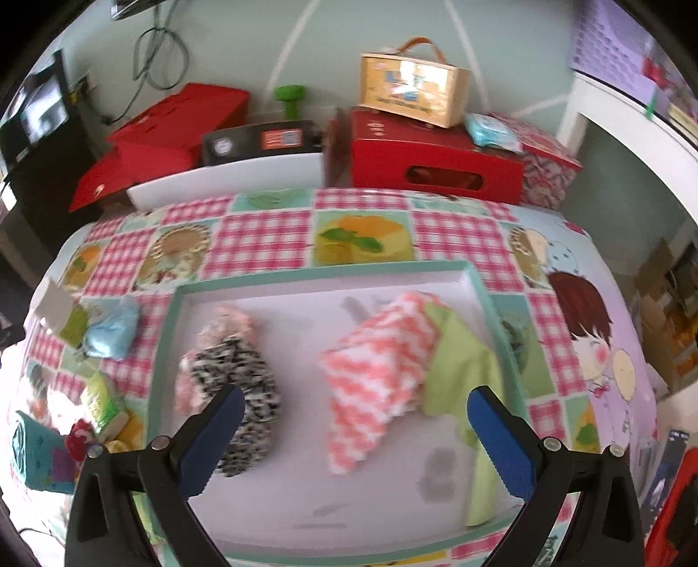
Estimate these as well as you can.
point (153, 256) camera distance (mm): 287
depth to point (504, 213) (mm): 336
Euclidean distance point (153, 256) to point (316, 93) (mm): 523
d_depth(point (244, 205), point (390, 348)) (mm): 174
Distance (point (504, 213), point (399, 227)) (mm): 179
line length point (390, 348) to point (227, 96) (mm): 638
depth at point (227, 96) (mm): 411
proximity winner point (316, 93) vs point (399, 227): point (399, 227)
